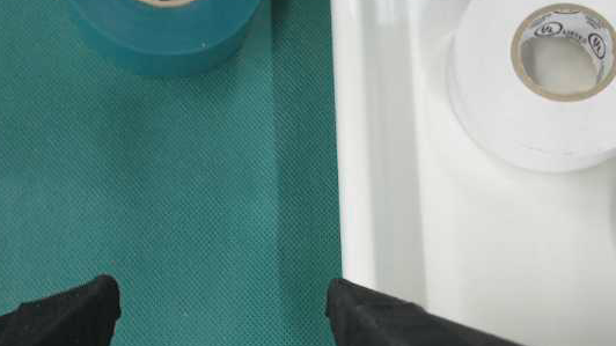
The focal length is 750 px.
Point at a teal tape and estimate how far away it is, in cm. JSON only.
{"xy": [177, 41], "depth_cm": 25.7}
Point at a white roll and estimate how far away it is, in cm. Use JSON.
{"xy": [540, 127], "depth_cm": 25.7}
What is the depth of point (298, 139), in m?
0.275
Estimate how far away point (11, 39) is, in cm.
26.8
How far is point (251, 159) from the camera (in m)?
0.272
